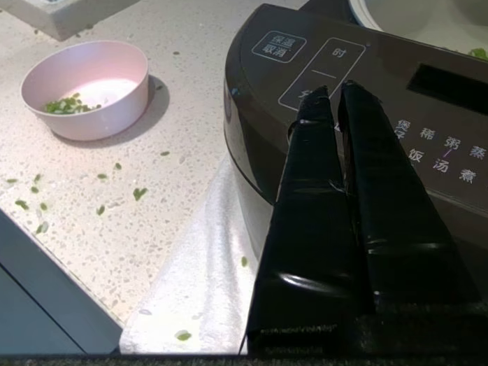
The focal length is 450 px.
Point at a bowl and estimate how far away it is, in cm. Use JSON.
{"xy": [98, 69], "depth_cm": 48.9}
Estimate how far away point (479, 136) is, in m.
0.158
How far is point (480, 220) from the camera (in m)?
0.139
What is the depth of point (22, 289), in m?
0.712
